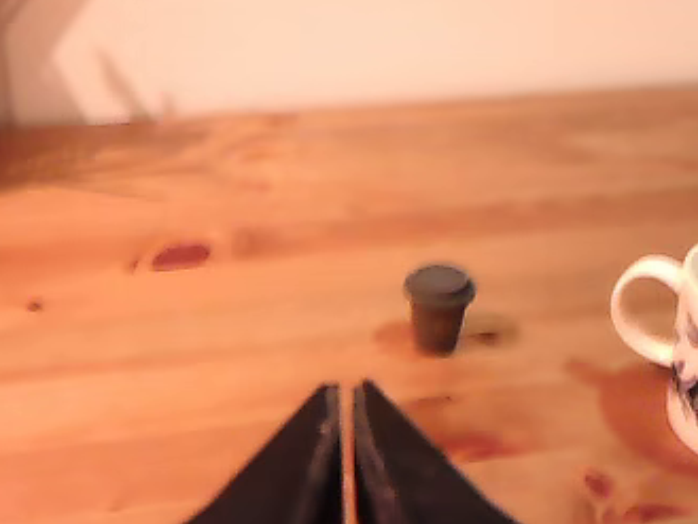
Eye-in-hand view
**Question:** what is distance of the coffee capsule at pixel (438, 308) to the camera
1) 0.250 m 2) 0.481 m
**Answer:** 2

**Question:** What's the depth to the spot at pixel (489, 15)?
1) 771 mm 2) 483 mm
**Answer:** 1

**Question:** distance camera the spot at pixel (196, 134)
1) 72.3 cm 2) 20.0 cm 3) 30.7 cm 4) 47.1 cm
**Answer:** 1

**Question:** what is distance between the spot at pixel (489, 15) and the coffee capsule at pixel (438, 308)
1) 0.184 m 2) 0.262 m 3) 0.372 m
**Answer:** 3

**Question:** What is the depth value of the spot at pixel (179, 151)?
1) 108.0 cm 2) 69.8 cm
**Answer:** 2

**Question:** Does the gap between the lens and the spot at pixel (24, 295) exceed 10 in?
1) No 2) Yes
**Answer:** 2

